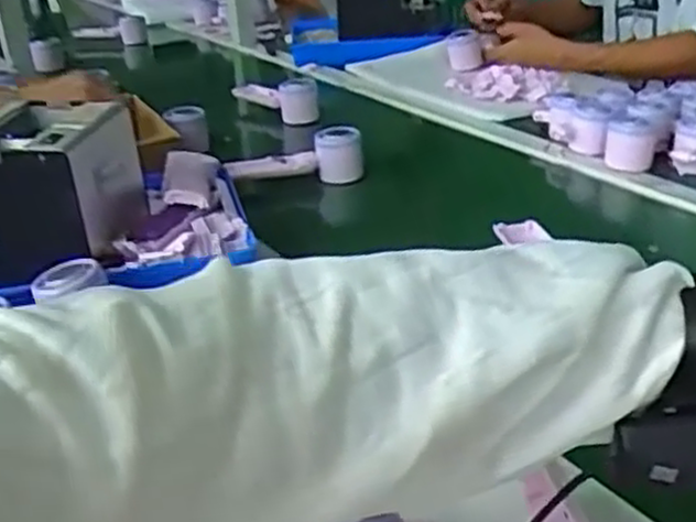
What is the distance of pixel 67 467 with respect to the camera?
247 millimetres

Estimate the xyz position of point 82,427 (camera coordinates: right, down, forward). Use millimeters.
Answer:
(-80, 50, 252)

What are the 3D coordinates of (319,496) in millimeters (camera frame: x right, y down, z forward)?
(-10, 86, 304)

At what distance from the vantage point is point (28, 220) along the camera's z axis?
70.7 cm

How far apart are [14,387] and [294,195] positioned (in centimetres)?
76.0

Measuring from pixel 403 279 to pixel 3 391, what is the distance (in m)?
0.152

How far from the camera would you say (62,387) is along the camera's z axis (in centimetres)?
25.5

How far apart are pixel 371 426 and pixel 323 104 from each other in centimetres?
104.9

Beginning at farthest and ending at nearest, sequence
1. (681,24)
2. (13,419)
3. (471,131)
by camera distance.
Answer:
(681,24), (471,131), (13,419)

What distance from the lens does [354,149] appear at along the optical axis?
39.39 inches

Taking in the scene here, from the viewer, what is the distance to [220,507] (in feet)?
0.917

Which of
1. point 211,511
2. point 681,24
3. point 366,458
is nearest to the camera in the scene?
point 211,511

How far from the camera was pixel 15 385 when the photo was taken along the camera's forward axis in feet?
0.811

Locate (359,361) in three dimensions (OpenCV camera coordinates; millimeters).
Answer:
(4, 38, 312)

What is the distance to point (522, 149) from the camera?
3.494 ft

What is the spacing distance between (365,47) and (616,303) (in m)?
1.196

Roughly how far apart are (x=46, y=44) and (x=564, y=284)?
1361mm

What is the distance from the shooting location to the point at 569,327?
0.322 meters

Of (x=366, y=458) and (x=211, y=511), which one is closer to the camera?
(x=211, y=511)

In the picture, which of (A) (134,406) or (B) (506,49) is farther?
(B) (506,49)

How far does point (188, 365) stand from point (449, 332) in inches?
4.02

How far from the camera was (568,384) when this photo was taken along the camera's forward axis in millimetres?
331

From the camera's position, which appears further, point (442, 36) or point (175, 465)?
point (442, 36)
